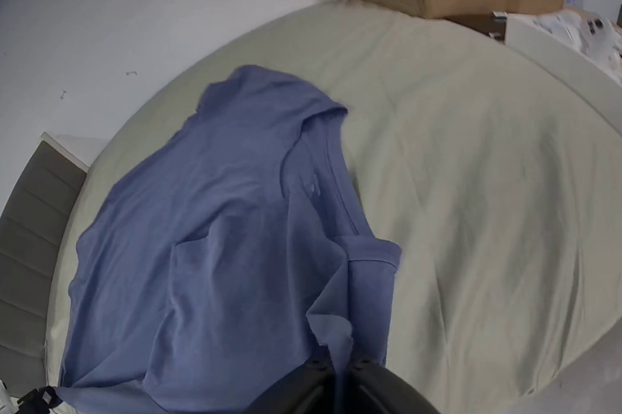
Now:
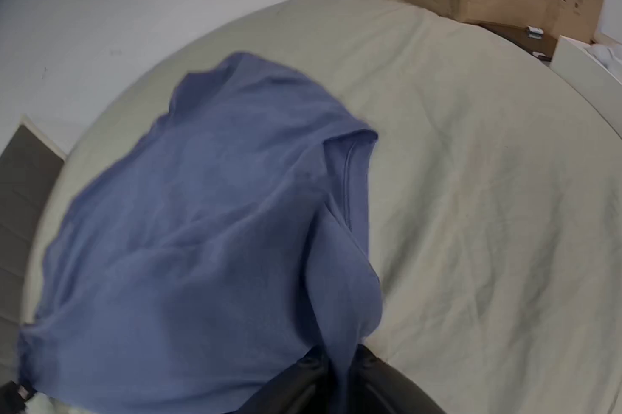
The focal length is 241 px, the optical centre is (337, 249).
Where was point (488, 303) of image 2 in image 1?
[427, 202]
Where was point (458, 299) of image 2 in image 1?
[403, 200]
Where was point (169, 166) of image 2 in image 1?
[200, 151]
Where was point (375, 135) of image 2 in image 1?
[345, 110]
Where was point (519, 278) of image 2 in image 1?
[453, 186]
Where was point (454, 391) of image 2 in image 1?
[407, 262]
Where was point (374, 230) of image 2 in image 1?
[345, 167]
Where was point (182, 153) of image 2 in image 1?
[210, 141]
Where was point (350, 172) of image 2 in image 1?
[330, 136]
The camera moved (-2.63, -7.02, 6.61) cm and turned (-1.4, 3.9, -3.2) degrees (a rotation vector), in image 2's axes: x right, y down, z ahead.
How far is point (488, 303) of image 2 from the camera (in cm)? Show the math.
Same point in image 1: (427, 202)
Lens distortion: too large to triangulate
Depth ≈ 12.1 cm
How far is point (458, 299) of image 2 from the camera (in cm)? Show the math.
Same point in image 1: (403, 200)
Lens distortion: too large to triangulate
Depth ≈ 12.6 cm
